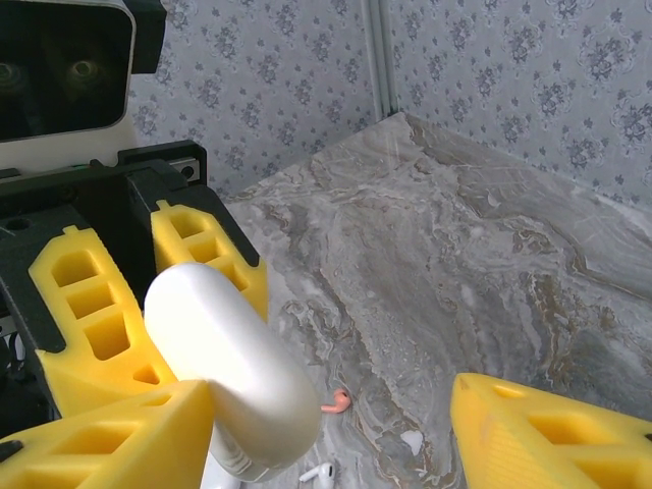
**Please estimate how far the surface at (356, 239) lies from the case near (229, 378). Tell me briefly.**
The distance is about 48.9 cm.

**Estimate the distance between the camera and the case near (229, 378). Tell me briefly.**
It's 9.1 cm away.

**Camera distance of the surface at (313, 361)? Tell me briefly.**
44.3 cm.

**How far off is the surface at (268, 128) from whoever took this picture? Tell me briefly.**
That's 77.9 cm.

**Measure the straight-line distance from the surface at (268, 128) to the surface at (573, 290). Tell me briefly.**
58.7 cm

